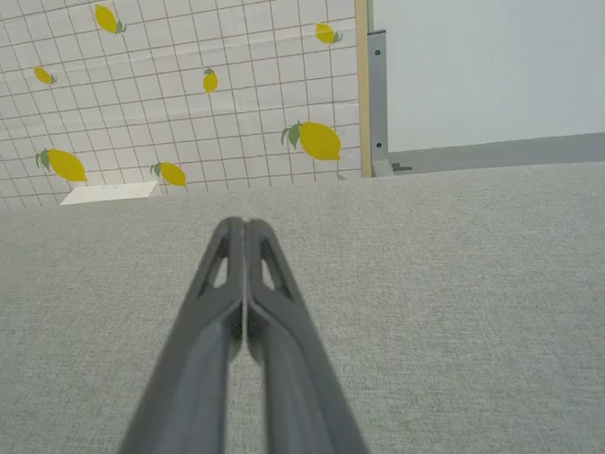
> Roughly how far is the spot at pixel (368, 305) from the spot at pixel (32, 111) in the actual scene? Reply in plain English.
The vector from the spot at pixel (368, 305) to the spot at pixel (32, 111) has a length of 89.9 centimeters.
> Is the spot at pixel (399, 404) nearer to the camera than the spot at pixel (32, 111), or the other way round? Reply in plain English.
In the depth comparison of the spot at pixel (32, 111) and the spot at pixel (399, 404), the closer one is the spot at pixel (399, 404).
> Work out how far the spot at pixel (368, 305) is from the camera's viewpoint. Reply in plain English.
In this image, the depth of the spot at pixel (368, 305) is roughly 27.7 centimeters.
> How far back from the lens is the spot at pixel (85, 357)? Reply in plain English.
The camera's distance to the spot at pixel (85, 357) comes out to 25.4 centimeters.
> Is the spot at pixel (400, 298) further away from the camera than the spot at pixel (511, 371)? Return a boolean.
True
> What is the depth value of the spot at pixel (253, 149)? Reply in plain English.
The scene depth at the spot at pixel (253, 149) is 90.4 centimeters.
